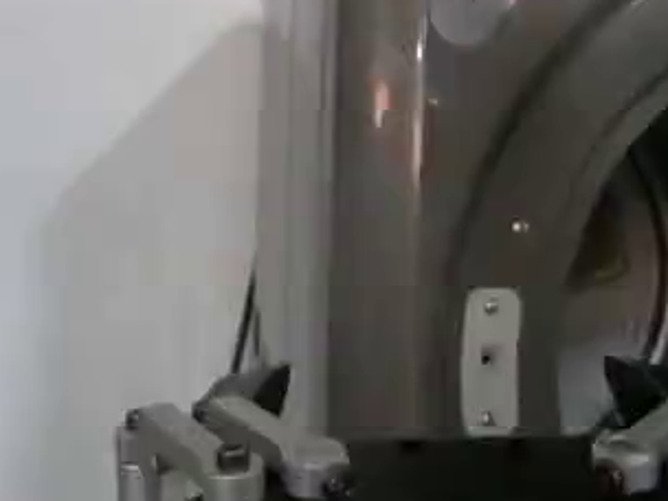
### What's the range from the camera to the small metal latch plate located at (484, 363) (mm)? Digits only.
410

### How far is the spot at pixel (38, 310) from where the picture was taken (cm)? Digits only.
109.2

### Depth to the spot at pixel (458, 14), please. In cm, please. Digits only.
39.1

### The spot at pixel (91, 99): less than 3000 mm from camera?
Yes.

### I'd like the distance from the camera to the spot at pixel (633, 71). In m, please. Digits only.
0.415

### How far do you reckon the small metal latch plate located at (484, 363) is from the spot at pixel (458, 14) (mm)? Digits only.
197

